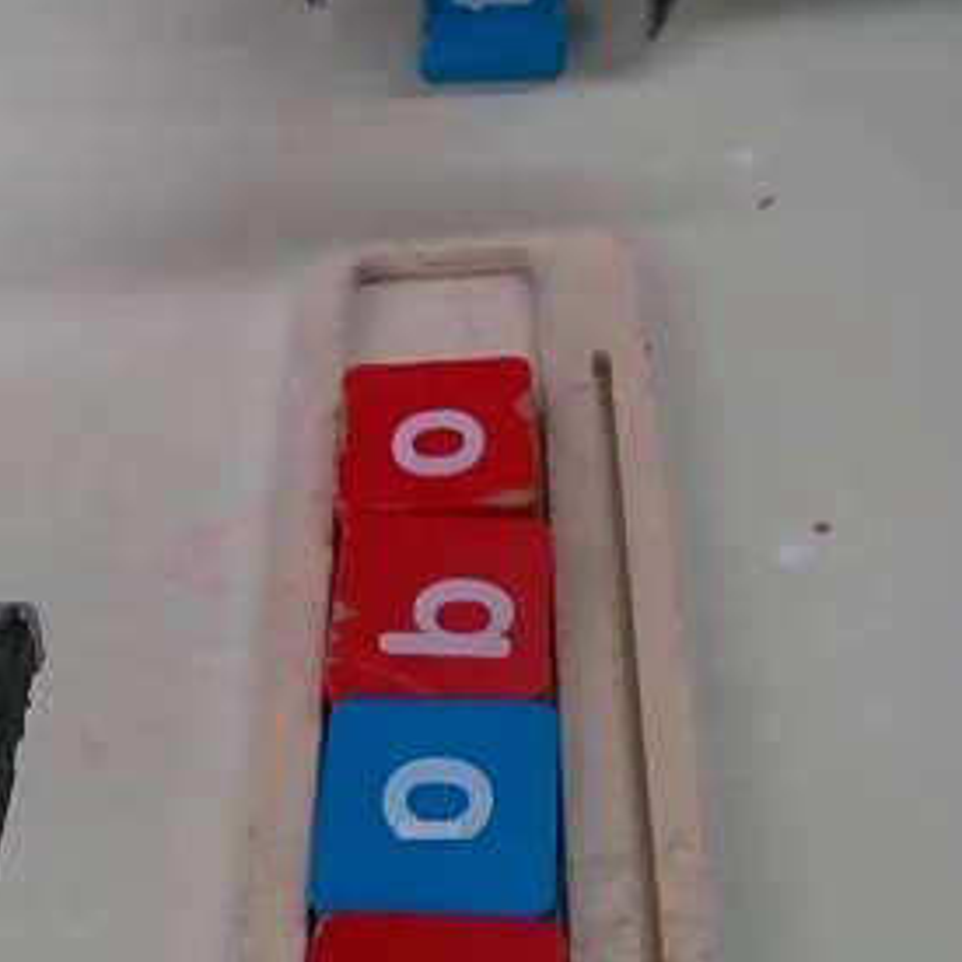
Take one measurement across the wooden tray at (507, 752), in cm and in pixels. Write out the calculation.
Physical size ≈ 5.7 cm
Opposite edges: (257, 752), (694, 752)
Apparent size = 694 - 257 = 437 px
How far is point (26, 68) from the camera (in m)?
0.294
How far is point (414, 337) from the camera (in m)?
0.230
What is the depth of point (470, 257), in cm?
23.7
